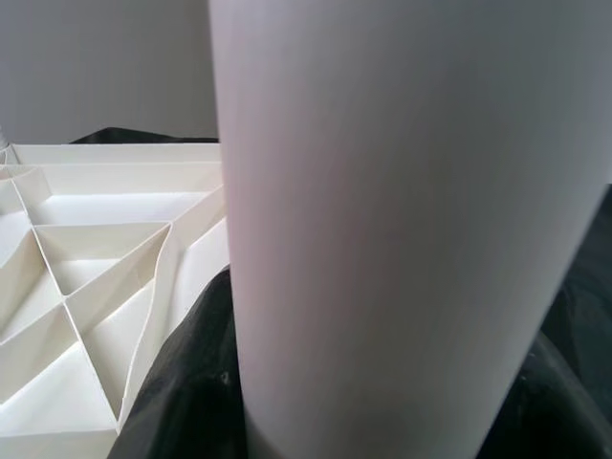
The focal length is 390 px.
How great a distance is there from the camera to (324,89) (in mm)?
43

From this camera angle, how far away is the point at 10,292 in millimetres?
259

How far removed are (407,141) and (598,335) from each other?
277 mm

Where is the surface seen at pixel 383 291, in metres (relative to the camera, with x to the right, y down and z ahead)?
(0.011, 0.009, 0.053)

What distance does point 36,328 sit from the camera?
0.735 feet

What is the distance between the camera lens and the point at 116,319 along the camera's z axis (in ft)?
0.81

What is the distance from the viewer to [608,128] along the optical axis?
4.6cm

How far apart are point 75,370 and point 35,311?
63mm

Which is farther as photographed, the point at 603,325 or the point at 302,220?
the point at 603,325

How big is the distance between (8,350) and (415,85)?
0.845ft

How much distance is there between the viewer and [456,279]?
0.169ft

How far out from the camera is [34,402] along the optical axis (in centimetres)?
19.3

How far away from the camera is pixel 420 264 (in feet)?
0.17

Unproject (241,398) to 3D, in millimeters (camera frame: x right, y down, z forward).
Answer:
(-10, 27, 61)

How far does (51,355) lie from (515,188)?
254 mm

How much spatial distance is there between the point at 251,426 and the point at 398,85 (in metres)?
0.05

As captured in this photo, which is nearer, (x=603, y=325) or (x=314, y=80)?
(x=314, y=80)

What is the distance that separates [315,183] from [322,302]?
1.8cm

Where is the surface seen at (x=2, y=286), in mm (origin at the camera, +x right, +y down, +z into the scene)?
(-207, 41, 262)

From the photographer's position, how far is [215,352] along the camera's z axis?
6.1cm

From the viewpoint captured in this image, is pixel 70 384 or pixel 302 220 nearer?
pixel 302 220
